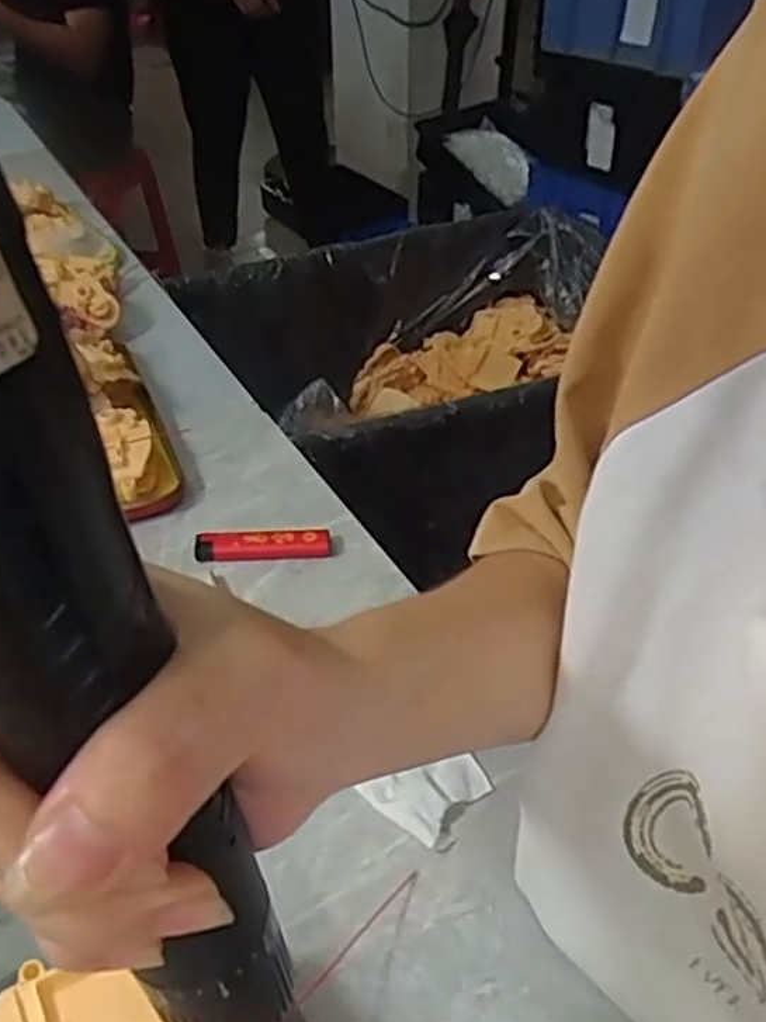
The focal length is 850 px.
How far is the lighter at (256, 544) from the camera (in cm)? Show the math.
Edges: (194, 548), (333, 542)
Physical span ≈ 8.3 cm
Span in the image = √((333 - 194)² + (548 - 542)²) = 139 px
Distance = focal length · physical span / span in the image = 850 · 8.3 / 139 = 50.8 cm
